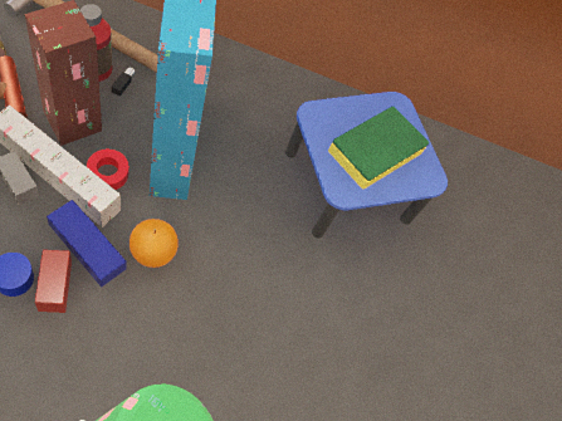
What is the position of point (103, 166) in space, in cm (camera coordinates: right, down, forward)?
(-25.9, -6.5, 85.5)

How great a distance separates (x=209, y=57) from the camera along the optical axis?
0.611 m

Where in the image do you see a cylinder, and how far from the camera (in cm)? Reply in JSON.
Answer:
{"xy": [11, 274], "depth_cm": 71.9}

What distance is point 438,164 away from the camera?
855 mm

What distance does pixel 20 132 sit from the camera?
799 millimetres

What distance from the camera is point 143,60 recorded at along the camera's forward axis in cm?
94.3

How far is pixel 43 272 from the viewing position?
72.2 centimetres

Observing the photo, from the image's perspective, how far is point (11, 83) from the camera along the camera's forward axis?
858 mm

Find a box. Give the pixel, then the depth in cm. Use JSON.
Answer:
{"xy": [184, 57], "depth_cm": 61.0}

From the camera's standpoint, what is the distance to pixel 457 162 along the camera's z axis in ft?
3.277

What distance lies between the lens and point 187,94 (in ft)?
2.166

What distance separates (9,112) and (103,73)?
0.554ft

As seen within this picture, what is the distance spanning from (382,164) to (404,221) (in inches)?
5.80

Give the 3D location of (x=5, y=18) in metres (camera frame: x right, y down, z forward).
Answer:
(-0.454, -0.320, 0.948)
